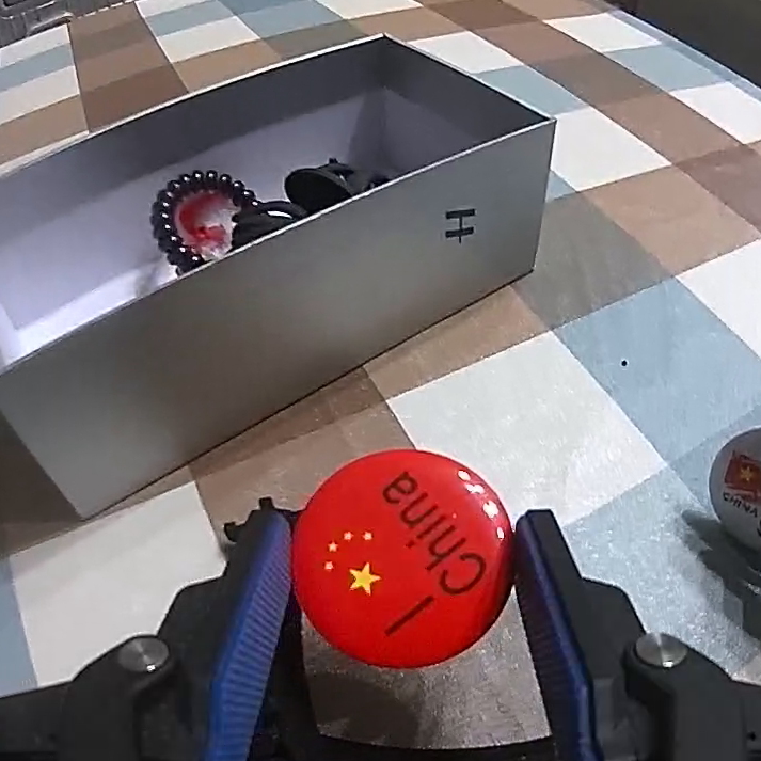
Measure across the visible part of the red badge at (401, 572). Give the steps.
Real size ≈ 4.1 cm
Edge pixels: (401, 450), (401, 667)
Size in the image = 667 - 450 = 217 px
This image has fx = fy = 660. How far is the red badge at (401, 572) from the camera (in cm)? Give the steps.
Depth = focal length · real size / size in the image = 660 · 4.1 / 217 = 12.5 cm
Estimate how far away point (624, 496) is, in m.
0.18
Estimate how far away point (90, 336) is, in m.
0.14
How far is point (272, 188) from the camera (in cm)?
26.1
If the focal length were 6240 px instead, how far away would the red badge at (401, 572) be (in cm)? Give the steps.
Depth = focal length · real size / size in the image = 6240 · 4.1 / 217 = 117.9 cm
